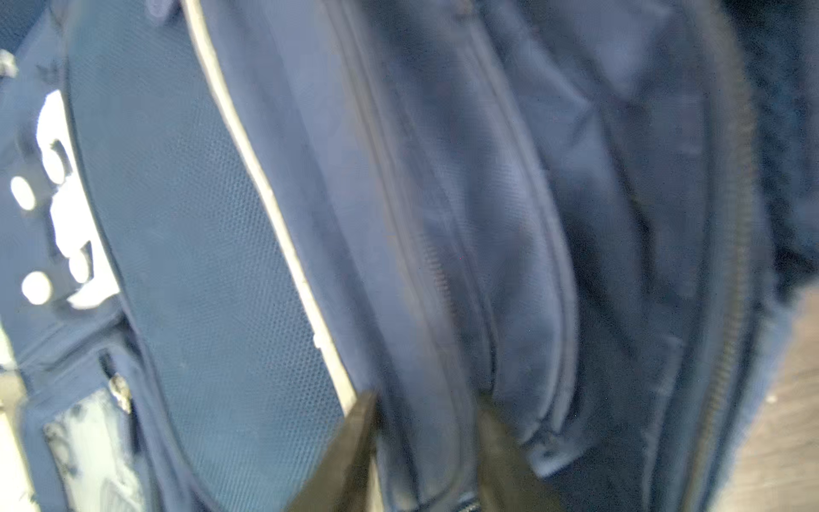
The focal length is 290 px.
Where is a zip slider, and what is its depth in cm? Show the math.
Position in the image: (117, 386)
Endpoints: (112, 376), (131, 409)
Apparent size = √((131 − 112)² + (409 − 376)²) = 38 px
Real size ≈ 2.2 cm
Depth = focal length × real size ÷ apparent size = 290 × 2.2 ÷ 38 = 16.8 cm
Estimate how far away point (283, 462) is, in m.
0.112
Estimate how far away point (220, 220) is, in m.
0.108
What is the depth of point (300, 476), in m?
0.110
